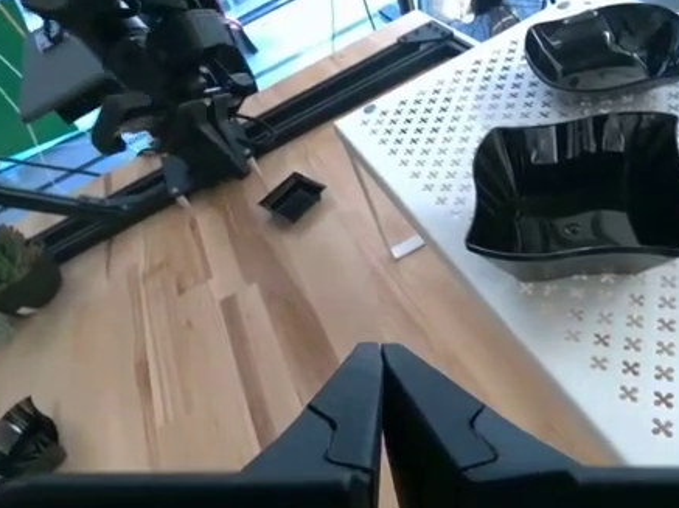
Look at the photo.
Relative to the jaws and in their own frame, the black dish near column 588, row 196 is 0.11 metres to the right, 0.00 metres up and 0.15 metres forward.
